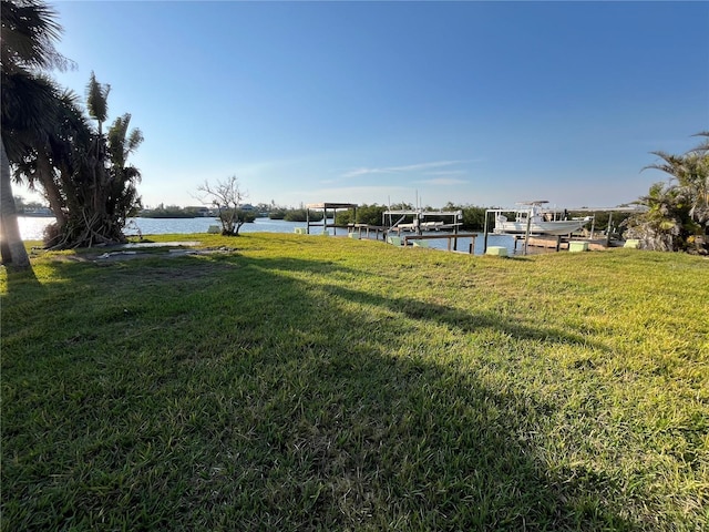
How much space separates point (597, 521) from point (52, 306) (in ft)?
15.7

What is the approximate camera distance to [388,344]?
246 centimetres

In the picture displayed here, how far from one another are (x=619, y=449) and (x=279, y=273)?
467 centimetres

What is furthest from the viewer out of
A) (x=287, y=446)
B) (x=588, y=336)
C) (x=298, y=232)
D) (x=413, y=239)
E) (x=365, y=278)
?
(x=298, y=232)

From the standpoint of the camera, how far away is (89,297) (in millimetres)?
3744

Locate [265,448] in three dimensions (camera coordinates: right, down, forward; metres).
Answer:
(-0.41, 0.84, 1.43)

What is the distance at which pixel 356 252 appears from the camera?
8.55 metres

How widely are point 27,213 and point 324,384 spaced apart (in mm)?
22310

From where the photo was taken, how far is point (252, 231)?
2058 cm

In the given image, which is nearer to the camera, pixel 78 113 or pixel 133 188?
pixel 78 113

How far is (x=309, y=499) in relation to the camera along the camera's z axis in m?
1.18

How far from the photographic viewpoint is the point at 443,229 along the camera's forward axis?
1002 inches

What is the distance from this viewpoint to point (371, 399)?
5.79ft

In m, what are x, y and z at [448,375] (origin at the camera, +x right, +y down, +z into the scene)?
(0.61, 0.71, 2.01)

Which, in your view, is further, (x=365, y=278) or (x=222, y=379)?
(x=365, y=278)

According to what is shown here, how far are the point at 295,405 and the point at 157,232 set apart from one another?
18416 millimetres

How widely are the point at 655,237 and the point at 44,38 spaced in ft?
55.9

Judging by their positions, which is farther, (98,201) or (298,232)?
(298,232)

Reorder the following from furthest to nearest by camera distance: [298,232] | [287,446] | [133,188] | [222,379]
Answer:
[298,232] → [133,188] → [222,379] → [287,446]

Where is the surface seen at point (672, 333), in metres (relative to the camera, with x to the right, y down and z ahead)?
(2.79, 0.59, 2.71)

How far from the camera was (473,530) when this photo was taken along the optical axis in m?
1.08

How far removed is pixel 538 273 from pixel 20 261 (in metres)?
9.00

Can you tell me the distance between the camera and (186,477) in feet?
4.16
